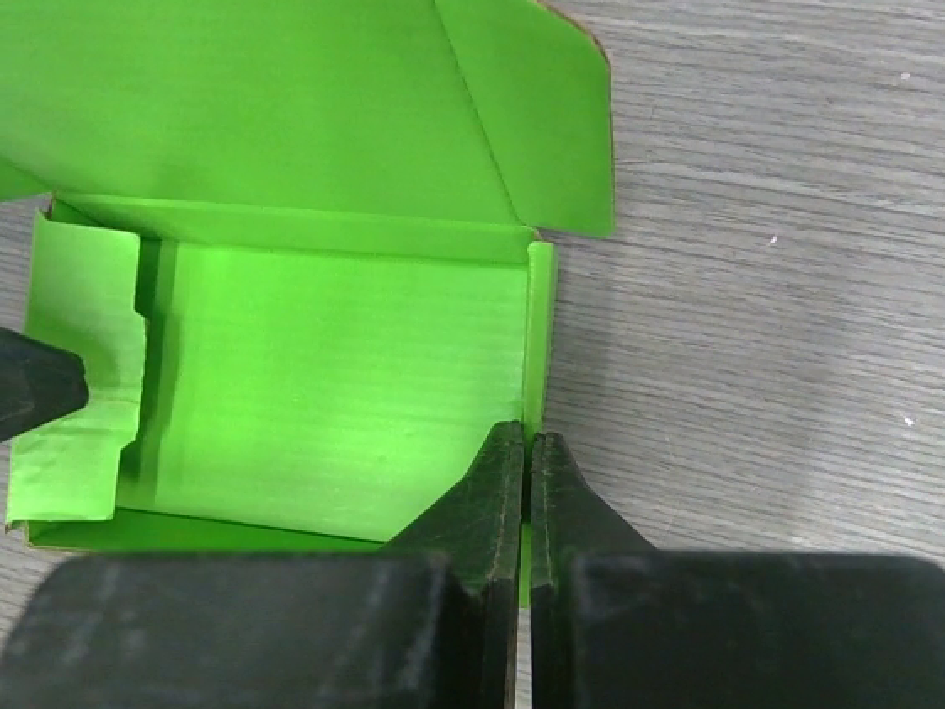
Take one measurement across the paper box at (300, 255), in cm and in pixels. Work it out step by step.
Actual size ~ 12.4 cm
Opposite edges: (32, 255), (553, 255)
Apparent size = 553 - 32 = 521 px
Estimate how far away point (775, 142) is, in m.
0.158
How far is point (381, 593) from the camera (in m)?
0.034
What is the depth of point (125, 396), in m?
0.164
